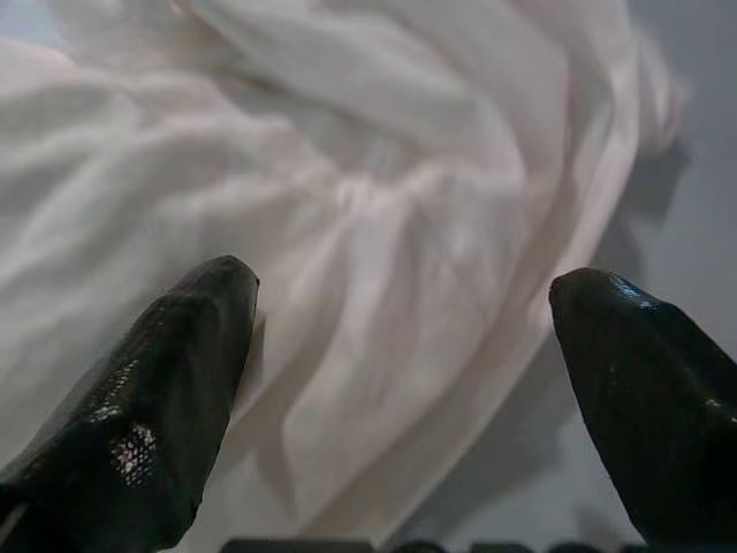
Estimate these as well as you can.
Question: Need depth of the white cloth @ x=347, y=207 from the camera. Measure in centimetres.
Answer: 12.7 cm

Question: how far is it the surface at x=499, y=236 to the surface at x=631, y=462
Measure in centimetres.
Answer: 6.8 cm

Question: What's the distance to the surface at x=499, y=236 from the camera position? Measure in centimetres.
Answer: 13.0 cm

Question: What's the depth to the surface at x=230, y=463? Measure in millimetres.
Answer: 98 mm

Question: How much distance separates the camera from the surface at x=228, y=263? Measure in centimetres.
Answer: 9.3 cm

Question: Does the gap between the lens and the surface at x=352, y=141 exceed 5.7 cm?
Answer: Yep

